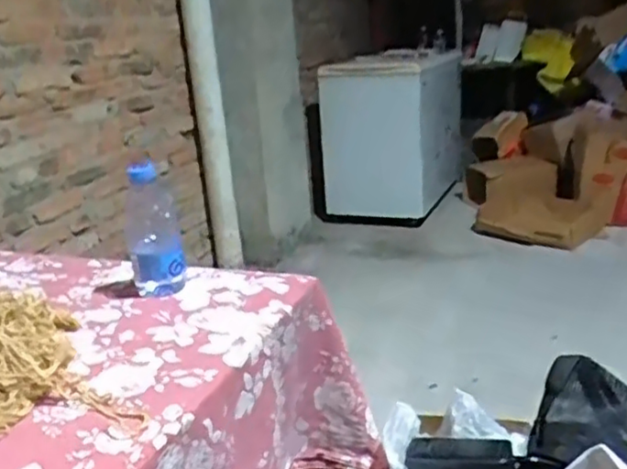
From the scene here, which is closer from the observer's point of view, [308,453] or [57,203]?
[308,453]

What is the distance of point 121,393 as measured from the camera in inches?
24.65

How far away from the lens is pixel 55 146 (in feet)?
6.635

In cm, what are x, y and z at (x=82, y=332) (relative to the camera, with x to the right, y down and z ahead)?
(-26.1, 11.1, 74.9)

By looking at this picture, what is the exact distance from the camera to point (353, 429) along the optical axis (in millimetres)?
884

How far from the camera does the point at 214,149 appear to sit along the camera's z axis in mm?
2896

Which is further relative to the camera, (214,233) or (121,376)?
(214,233)

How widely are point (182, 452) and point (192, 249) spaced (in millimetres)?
2292

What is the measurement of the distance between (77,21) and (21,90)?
13.60 inches

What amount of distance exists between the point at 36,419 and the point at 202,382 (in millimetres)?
148

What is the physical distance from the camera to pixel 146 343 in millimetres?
717

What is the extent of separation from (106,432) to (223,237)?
2365 mm

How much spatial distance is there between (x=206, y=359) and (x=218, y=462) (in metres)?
0.100

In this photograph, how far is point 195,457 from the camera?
1.942ft

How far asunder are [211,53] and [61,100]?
916 millimetres

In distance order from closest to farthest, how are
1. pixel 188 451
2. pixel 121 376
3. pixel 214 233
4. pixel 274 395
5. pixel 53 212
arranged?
1. pixel 188 451
2. pixel 121 376
3. pixel 274 395
4. pixel 53 212
5. pixel 214 233

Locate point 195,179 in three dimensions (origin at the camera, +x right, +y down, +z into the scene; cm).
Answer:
(-48.3, -22.7, 272.3)

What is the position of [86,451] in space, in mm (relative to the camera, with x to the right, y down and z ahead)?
(-185, 177, 543)

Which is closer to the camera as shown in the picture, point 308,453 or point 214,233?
point 308,453

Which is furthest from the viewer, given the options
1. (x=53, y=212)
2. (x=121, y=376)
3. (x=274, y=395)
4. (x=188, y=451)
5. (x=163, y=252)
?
(x=53, y=212)

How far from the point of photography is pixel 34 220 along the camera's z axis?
1.914 m

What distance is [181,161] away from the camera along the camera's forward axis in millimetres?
2614

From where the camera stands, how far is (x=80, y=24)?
2252mm
